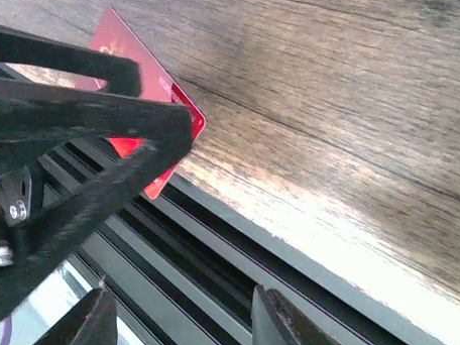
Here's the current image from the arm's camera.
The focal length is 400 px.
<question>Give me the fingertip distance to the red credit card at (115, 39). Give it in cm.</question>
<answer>The red credit card at (115, 39) is located 14.5 centimetres from the end effector's fingertips.</answer>
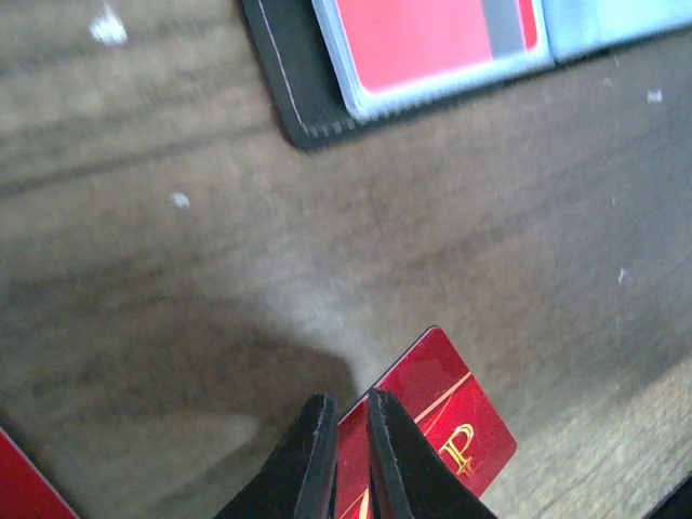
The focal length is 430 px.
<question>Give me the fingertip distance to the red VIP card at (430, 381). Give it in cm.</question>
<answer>The red VIP card at (430, 381) is located 2.6 centimetres from the end effector's fingertips.</answer>
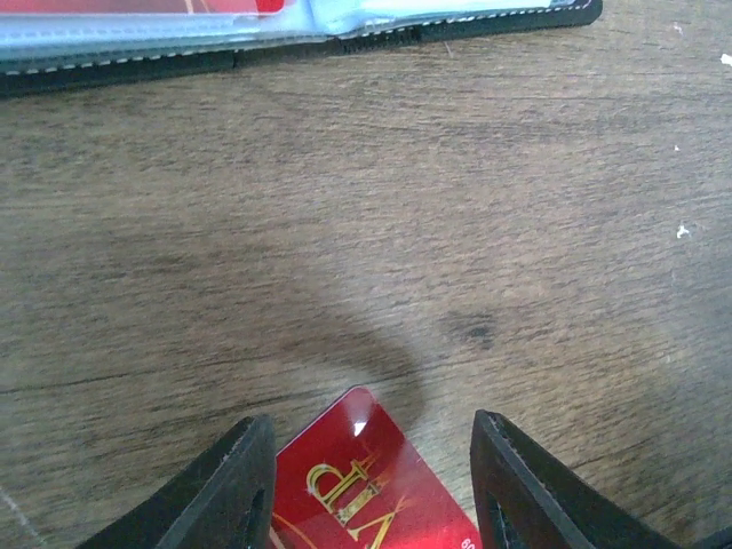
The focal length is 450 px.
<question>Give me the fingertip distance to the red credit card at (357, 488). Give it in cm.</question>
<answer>The red credit card at (357, 488) is located 1.8 centimetres from the end effector's fingertips.</answer>
